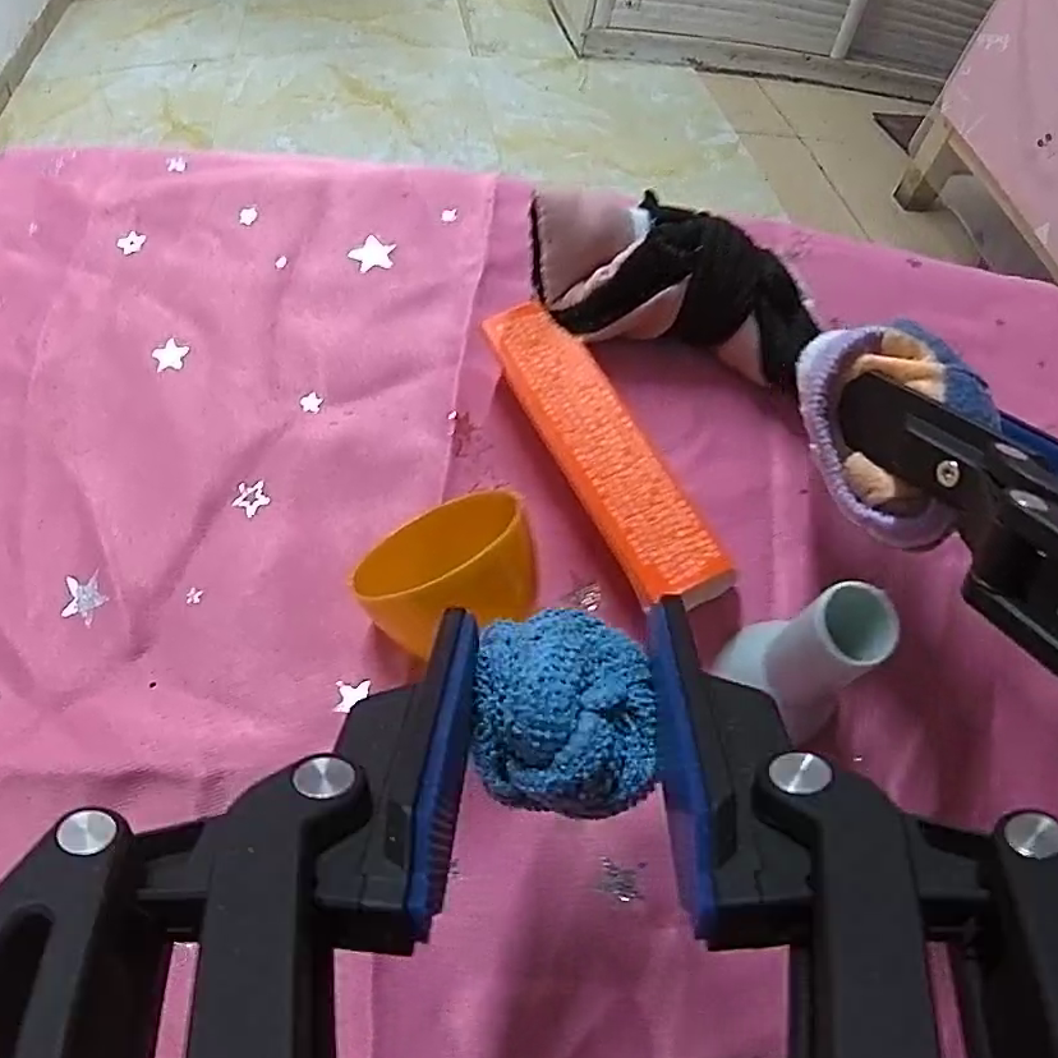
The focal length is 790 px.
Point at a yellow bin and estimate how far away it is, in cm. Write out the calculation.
Pixel: (465, 553)
Edges: (365, 610), (531, 540)
Apparent size = sqrt((531 - 365)^2 + (610 - 540)^2) = 180 px
Actual size: about 3.7 cm
Distance = focal length * actual size / apparent size = 790 * 3.7 / 180 = 16.2 cm
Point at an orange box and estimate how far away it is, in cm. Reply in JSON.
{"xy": [651, 524], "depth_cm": 18.2}
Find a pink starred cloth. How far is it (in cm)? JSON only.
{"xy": [54, 559], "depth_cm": 16.9}
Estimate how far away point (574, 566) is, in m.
0.196
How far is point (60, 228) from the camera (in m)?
0.230
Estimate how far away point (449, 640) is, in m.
0.106
